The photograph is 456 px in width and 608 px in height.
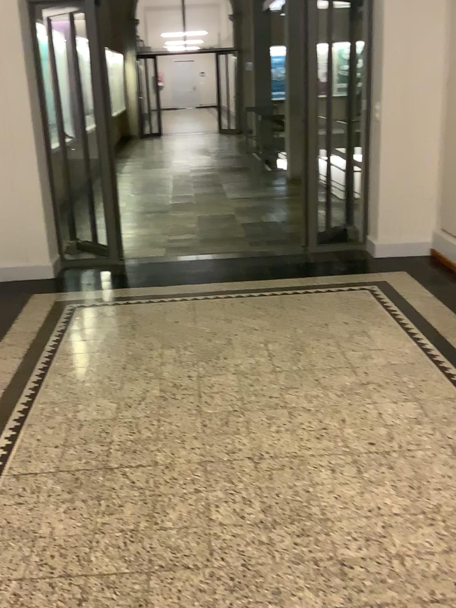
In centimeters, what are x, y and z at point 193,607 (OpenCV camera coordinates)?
(-10, 88, 200)

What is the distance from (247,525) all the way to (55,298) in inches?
113

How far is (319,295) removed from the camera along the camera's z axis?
465 cm

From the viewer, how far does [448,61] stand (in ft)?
16.2

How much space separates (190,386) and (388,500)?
1235 mm

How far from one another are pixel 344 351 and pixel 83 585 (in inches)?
80.6

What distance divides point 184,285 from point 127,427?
202cm

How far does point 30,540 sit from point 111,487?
0.38m

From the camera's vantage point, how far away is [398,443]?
2.81 meters

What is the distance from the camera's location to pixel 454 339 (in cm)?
382

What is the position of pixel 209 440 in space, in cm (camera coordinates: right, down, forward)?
(-8, 58, 289)

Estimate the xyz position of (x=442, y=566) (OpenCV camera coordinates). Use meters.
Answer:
(0.66, 0.81, 2.14)

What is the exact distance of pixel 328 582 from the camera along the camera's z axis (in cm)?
208

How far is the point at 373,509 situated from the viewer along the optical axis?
2409 millimetres

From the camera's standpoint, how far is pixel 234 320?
13.9 feet

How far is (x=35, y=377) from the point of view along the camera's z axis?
353cm

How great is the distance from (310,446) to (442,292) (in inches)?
87.0

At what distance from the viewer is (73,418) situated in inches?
122
